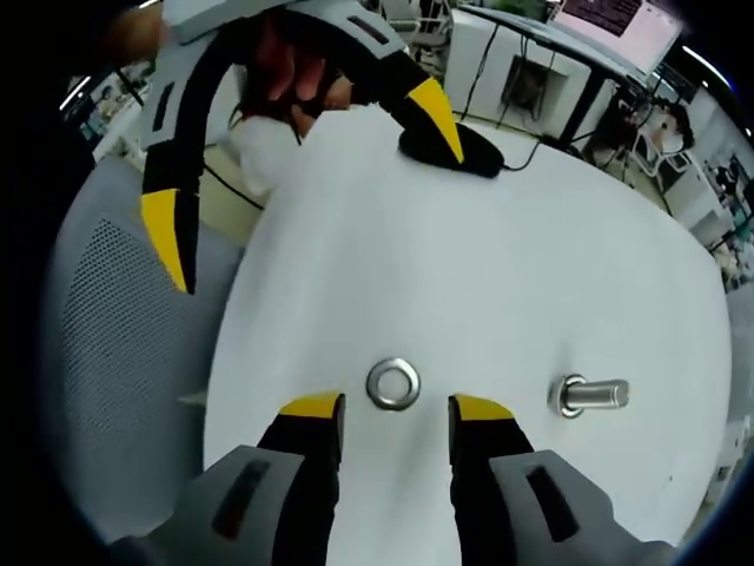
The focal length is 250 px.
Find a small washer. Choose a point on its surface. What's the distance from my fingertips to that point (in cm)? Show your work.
Where the fingertips would meet: pixel (393, 402), depth ≈ 12.5 cm
Small washer: pixel (394, 364), depth ≈ 16.2 cm
Forward = object depth - fingertip depth = 16.2 - 12.5 = 3.7 cm
Right of the fingertips ≈ 0.1 cm
Down from the fingertips ≈ -1.0 cm
Straight-line distance = sqrt(forward^2 + right^2 + down^2) = sqrt(3.7^2 + 0.1^2 + (-1.0)^2) = 3.8 cm
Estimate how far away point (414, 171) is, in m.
0.227
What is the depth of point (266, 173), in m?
0.571
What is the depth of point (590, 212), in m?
0.215
